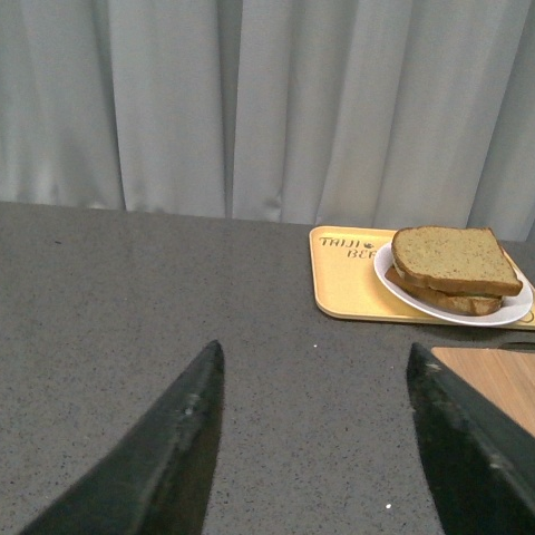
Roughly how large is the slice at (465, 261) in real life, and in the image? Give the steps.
True span: about 14.5 cm
Edges: (394, 258), (510, 263)
Span in pixels = sqrt((510 - 394)^2 + (263 - 258)^2) = 116 px
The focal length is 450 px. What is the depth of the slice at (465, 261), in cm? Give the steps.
Depth = focal length * true span / span in pixels = 450 * 14.5 / 116 = 56.2 cm
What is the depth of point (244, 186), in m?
0.73
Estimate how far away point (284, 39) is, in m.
0.60
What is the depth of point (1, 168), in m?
0.76
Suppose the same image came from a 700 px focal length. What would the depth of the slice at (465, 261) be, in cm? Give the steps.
Depth = focal length * true span / span in pixels = 700 * 14.5 / 116 = 87.5 cm
